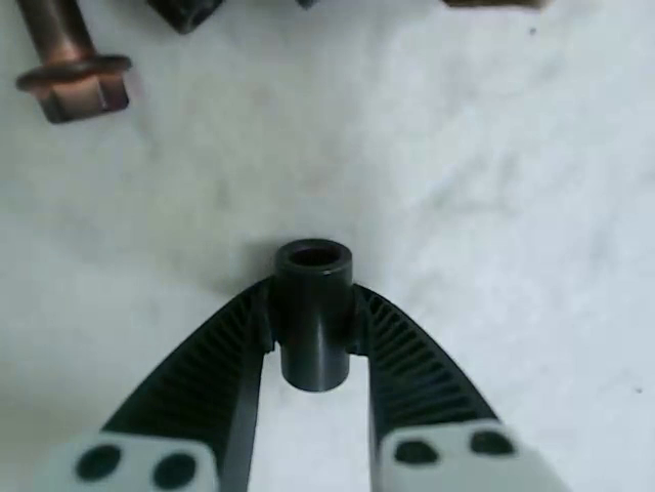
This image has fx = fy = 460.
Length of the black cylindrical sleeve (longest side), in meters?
Around 0.043m long.
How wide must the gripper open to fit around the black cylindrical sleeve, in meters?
Just about 0.023m.
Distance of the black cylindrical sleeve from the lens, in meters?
0.122m or so.
